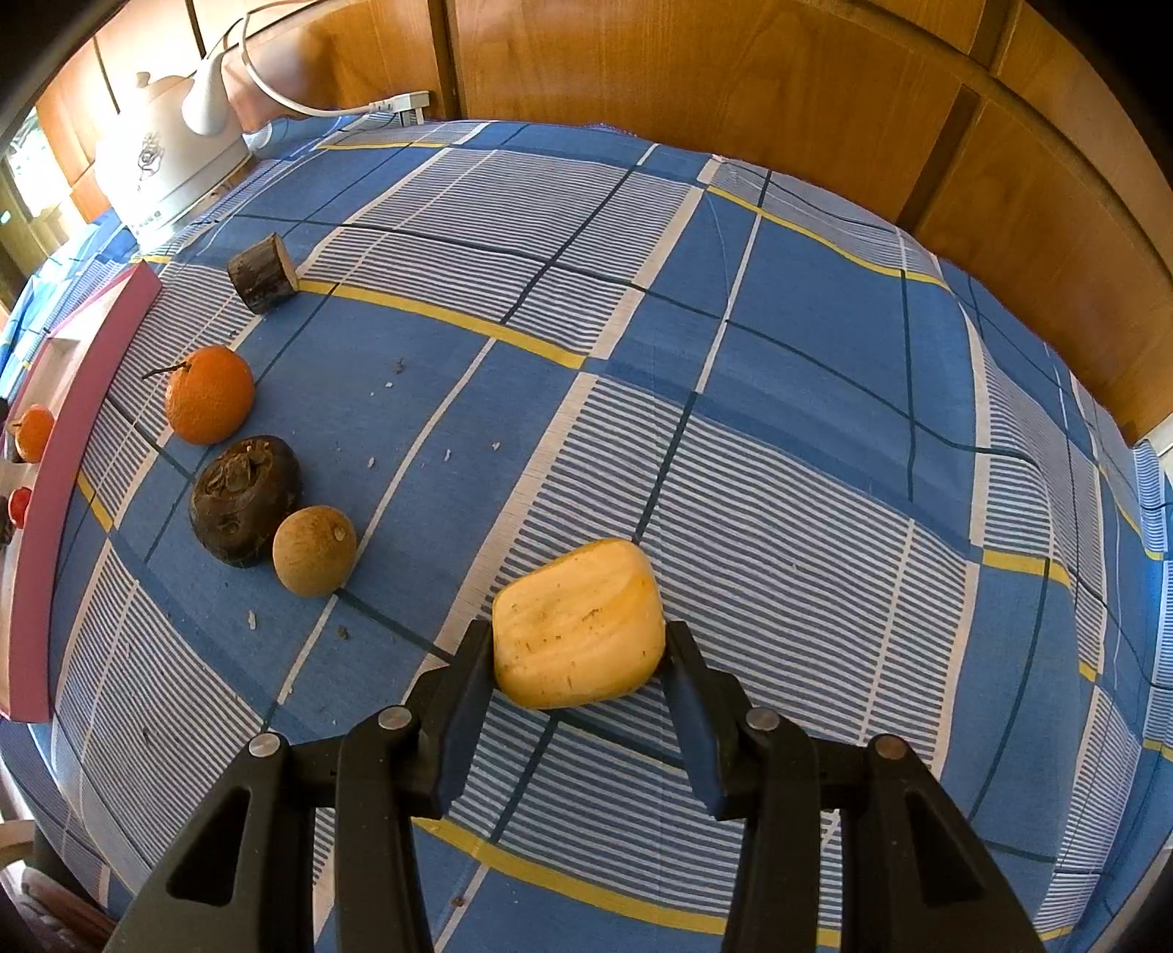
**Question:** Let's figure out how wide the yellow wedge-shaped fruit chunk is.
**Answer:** Around 4.1 centimeters

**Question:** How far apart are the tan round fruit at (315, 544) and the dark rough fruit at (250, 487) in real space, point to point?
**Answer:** Around 3.5 centimeters

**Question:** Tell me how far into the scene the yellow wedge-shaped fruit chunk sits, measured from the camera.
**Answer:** Around 10.1 centimeters

